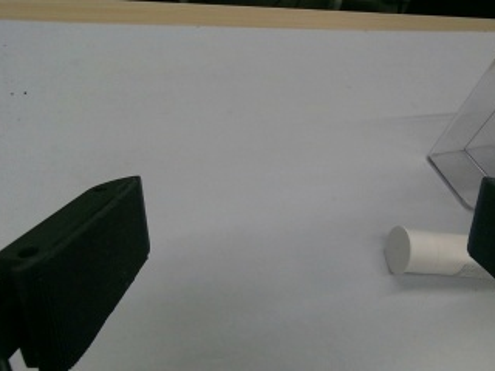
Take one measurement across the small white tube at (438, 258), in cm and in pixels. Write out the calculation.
Physical span ≈ 2.3 cm
Opposite edges: (438, 274), (439, 234)
Apparent span = √((439 - 438)² + (274 - 234)²) = 40 px
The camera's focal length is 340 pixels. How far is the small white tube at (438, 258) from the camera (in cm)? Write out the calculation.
Distance from the camera = focal length × physical span / apparent span = 340 × 2.3 / 40 = 19.5 cm
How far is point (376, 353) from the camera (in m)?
0.162
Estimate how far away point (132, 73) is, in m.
0.265
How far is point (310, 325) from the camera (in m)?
0.164
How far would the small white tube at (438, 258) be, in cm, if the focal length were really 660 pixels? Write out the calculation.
Distance from the camera = focal length × physical span / apparent span = 660 × 2.3 / 40 = 37.9 cm
